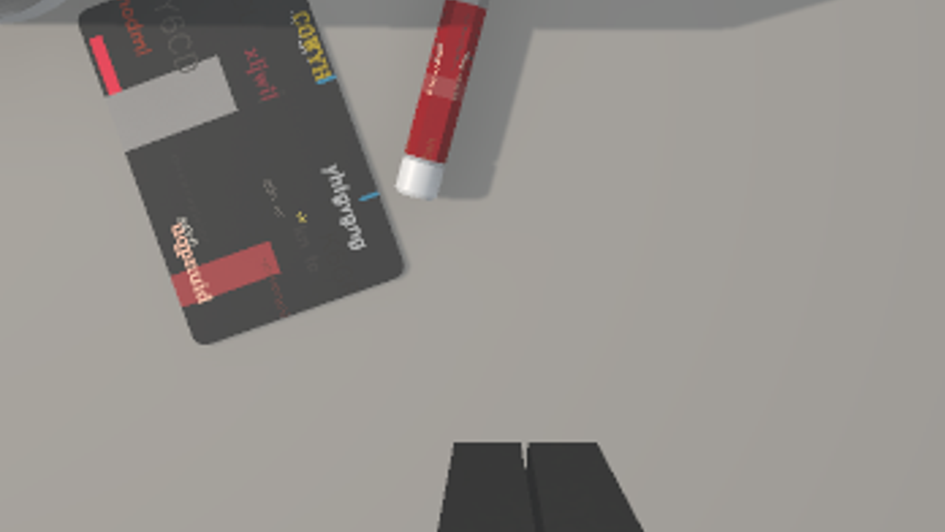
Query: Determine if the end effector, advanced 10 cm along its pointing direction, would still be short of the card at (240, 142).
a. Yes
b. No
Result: a
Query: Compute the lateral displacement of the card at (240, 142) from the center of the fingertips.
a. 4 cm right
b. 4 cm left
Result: b
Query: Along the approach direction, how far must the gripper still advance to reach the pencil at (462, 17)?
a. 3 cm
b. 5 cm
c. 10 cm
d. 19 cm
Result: d
